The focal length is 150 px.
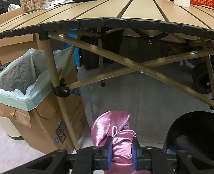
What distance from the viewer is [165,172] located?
0.205ft

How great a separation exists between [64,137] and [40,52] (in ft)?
1.043

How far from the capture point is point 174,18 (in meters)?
0.179

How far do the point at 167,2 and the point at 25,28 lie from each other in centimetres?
36.9

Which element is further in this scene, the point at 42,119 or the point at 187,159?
the point at 42,119

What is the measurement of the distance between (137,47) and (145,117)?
76.7 centimetres

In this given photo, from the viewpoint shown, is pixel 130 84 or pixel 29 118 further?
pixel 130 84

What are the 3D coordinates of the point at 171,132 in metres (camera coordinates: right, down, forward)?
(0.145, 0.102, 0.316)

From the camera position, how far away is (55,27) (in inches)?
7.56

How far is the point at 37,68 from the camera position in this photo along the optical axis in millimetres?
563

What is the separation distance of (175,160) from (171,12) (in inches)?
8.79

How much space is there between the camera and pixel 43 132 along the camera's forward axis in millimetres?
408

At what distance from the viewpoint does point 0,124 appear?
56.0cm

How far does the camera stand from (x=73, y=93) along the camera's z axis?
529mm

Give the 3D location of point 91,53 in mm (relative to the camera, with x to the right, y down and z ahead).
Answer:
(-100, -207, 941)

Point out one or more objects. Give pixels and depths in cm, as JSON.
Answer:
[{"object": "shiny pink satin bow scrunchie", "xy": [121, 148], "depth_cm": 13.6}]

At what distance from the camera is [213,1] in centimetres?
36.4

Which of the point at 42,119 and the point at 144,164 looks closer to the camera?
the point at 144,164
